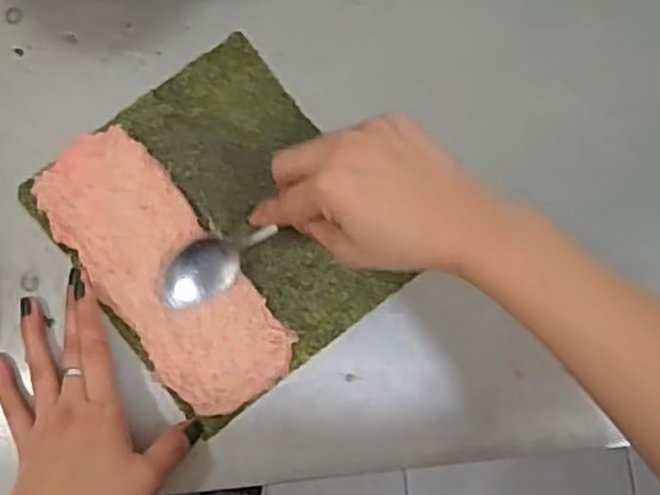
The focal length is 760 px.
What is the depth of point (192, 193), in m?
0.48
